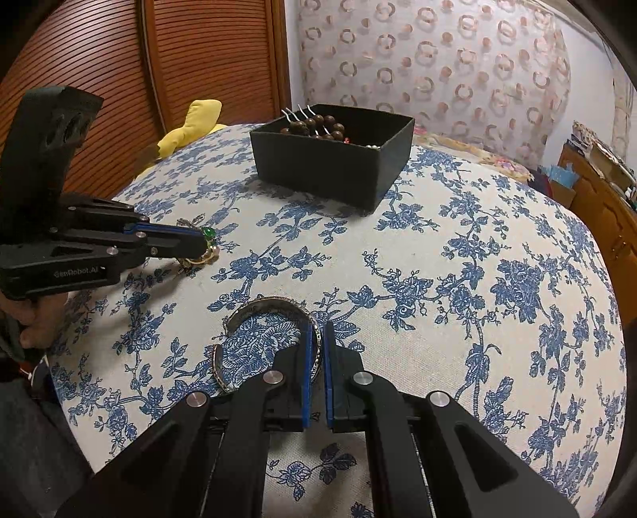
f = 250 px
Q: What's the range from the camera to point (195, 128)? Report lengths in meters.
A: 0.554 m, roughly.
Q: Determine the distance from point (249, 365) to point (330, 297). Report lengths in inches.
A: Roughly 2.4 in.
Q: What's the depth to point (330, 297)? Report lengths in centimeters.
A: 14.8 cm, roughly.
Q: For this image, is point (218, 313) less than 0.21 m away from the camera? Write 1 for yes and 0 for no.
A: 1
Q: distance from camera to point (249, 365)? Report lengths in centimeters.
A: I'd estimate 12.2 cm.
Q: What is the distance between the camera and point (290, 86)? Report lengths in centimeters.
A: About 180.7 cm from the camera.
